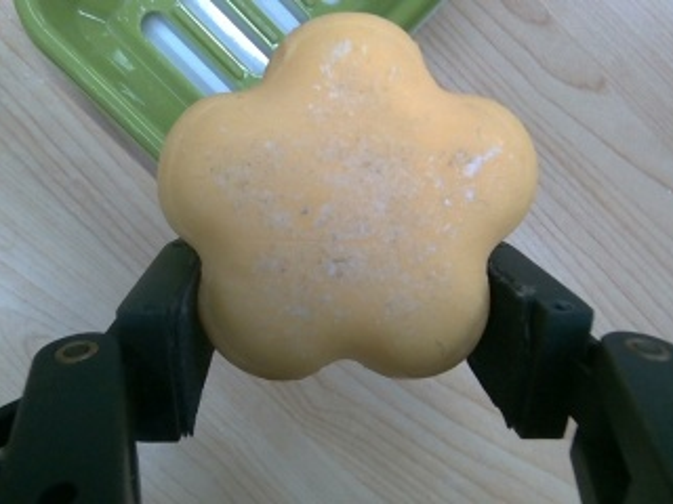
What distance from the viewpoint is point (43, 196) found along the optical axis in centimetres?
15.9

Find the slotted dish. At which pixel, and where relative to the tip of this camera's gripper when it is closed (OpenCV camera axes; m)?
(131, 64), offset (-0.067, -0.066, 0.028)

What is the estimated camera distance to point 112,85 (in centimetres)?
12.8

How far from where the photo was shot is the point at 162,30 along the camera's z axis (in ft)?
0.483

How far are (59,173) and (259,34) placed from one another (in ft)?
0.285

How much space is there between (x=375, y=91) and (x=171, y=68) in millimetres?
106

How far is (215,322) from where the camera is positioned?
0.250ft

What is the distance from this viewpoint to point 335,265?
71 mm

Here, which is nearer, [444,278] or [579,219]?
[444,278]

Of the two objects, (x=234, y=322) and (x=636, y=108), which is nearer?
(x=234, y=322)

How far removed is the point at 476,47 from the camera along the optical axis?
0.176 m

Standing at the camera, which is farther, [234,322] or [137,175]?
[137,175]

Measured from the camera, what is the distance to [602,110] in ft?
0.600

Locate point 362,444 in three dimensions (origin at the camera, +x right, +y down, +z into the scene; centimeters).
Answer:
(1.0, 7.7, 18.3)

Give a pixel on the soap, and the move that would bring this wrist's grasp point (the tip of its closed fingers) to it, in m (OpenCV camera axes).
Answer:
(348, 198), offset (0.000, -0.015, -0.043)

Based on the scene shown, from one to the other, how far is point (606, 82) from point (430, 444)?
15.8 cm

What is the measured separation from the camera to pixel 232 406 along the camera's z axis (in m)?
0.174

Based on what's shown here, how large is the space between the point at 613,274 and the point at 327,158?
0.533 feet

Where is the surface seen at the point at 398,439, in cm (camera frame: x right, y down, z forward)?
(2.5, 7.5, 18.4)
